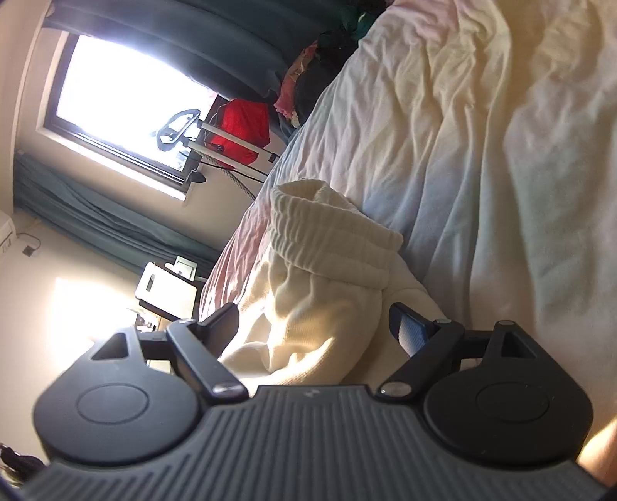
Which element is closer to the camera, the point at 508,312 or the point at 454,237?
the point at 508,312

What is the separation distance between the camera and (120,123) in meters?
1.544

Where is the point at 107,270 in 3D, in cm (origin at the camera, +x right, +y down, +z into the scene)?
(-162.4, 23.6, 181.5)

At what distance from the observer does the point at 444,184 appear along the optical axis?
226 millimetres

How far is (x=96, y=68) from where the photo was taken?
4.069 ft

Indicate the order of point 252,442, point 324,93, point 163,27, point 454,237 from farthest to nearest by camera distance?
point 163,27 > point 324,93 > point 454,237 > point 252,442

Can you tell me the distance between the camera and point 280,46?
4.221 ft

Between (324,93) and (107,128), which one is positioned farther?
(107,128)

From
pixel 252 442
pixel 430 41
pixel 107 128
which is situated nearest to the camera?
pixel 252 442

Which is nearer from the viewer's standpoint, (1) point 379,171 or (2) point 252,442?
(2) point 252,442

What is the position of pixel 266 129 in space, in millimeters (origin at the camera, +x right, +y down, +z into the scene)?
(-236, -547, 1329)

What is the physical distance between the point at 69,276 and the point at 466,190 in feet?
7.775

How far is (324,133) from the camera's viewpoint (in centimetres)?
51.8

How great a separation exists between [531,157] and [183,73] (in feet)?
5.539

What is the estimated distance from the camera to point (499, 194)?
17.1 cm

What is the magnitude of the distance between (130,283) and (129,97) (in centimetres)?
138.2

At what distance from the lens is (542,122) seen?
151mm

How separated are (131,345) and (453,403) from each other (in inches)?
3.42

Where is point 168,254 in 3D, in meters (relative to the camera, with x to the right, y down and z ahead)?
(-1.081, 0.105, 1.928)

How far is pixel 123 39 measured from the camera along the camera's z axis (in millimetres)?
1069

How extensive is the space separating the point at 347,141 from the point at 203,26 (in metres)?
1.381

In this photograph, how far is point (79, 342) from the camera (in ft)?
4.205

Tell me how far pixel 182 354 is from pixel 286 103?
139.8 cm
